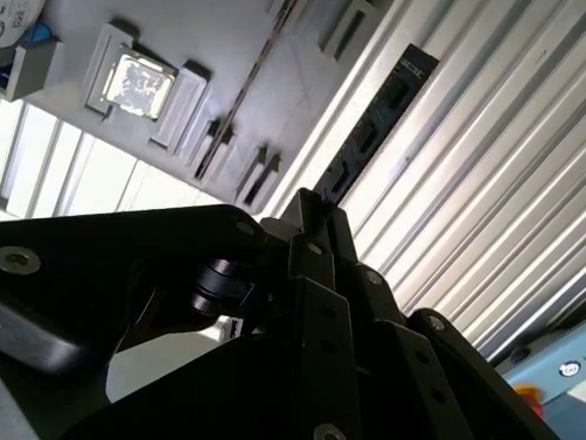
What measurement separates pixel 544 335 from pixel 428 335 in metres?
0.333

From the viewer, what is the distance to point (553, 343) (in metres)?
0.356

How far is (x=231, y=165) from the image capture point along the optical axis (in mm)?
313

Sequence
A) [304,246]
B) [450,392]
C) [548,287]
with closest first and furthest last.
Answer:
[450,392], [304,246], [548,287]

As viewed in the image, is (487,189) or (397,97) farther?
(487,189)

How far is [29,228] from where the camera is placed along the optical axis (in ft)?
0.263

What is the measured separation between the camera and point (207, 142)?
301 mm

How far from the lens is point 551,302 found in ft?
1.235

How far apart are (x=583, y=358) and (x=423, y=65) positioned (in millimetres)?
330

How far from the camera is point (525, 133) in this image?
12.22 inches

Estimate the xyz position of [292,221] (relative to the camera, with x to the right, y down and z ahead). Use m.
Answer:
(0.000, 0.000, 0.147)

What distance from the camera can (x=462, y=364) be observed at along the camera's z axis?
0.102m

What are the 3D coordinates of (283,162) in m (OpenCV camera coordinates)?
(-0.007, -0.038, 0.313)

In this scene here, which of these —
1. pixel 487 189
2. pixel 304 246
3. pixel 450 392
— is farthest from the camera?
pixel 487 189

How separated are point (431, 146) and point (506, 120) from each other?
0.051 meters

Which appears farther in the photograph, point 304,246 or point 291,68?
point 291,68

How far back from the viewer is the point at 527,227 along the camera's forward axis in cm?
34.4

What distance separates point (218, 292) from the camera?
10.7 cm

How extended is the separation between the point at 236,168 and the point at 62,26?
131mm

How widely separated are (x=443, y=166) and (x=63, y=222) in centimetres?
28.1

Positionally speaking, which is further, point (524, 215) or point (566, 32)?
point (524, 215)

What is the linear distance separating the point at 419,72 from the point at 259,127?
182mm

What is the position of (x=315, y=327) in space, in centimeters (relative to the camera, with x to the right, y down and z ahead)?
(0.4, 2.0, 8.4)
